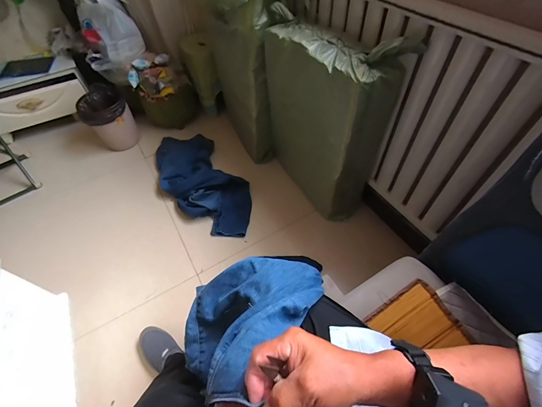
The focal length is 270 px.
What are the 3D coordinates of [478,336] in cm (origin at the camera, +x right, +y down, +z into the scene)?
(40.6, 26.1, 53.6)

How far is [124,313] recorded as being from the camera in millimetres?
1024

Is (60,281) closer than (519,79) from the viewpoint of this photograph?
No

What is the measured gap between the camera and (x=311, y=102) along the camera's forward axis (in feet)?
3.173

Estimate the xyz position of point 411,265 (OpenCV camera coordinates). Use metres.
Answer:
(0.325, 0.145, 0.636)

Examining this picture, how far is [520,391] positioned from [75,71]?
2.319m

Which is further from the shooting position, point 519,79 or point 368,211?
point 368,211

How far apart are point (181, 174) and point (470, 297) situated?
4.108 ft

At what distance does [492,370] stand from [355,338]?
0.197m

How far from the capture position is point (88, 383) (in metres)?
0.891

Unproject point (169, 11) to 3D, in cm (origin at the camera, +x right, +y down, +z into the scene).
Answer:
(-57.5, -108.9, 155.3)

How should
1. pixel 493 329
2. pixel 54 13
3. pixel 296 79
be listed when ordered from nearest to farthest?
1. pixel 493 329
2. pixel 296 79
3. pixel 54 13

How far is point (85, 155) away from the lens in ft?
5.446

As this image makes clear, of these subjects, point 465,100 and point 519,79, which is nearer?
point 519,79

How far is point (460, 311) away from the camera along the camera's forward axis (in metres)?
0.559

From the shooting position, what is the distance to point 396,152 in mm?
1053

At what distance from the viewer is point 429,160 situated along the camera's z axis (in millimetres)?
959

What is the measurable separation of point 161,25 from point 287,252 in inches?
59.07

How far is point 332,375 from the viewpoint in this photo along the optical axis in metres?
0.278

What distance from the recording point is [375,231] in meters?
1.235

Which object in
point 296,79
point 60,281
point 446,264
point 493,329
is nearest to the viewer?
point 493,329

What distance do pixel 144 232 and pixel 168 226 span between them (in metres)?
0.113

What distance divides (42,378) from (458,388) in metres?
0.981
